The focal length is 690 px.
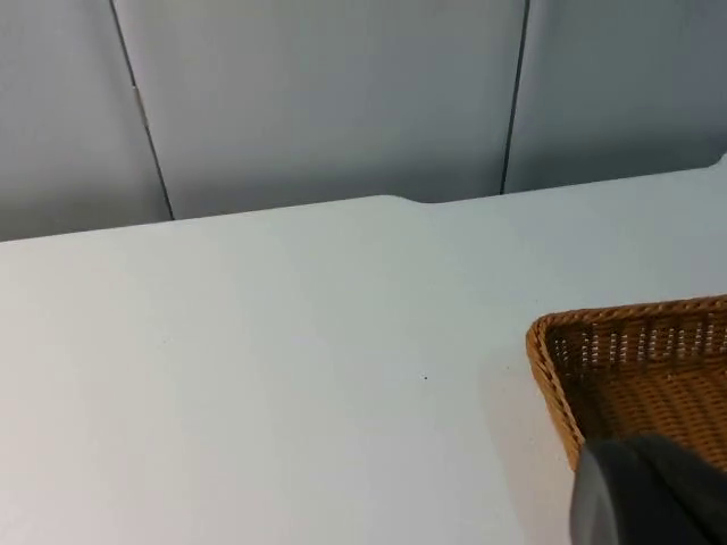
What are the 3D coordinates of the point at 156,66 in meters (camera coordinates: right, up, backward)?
(-0.216, 0.223, -0.715)

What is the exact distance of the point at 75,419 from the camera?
0.573 m

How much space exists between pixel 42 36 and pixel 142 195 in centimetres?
20.1

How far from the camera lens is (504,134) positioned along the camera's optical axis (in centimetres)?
82.9

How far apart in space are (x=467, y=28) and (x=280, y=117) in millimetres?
221

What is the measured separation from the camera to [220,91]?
743 millimetres

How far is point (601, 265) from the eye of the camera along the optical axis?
70.2 cm

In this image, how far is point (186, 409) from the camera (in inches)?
22.66

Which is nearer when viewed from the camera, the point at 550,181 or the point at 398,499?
the point at 398,499

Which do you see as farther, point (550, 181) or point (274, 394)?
point (550, 181)

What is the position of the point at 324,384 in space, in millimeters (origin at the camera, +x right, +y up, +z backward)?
(-37, -84, -591)

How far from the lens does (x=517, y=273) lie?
69.6 centimetres

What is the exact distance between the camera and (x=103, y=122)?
0.750 metres

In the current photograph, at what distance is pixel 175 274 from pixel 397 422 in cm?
29.5

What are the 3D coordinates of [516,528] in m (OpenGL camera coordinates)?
(0.103, -0.169, -0.488)

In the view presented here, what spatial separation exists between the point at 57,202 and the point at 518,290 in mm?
533

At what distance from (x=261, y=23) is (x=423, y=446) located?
1.457 ft

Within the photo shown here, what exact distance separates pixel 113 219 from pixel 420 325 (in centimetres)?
42.0

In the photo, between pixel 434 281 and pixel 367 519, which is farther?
pixel 434 281

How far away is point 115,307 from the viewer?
678mm

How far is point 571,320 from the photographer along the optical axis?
0.550m
